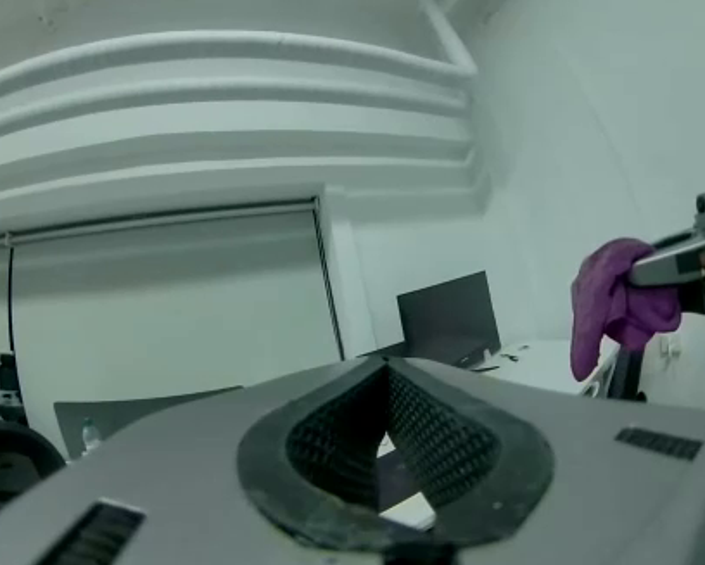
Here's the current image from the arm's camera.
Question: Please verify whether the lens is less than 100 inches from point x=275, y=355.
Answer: Yes

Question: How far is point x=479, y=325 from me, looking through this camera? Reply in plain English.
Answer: Roughly 46.5 inches.

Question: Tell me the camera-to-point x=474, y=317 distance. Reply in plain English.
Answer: Around 45.8 inches.

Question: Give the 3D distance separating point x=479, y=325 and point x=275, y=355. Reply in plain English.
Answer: Close to 38.3 inches.

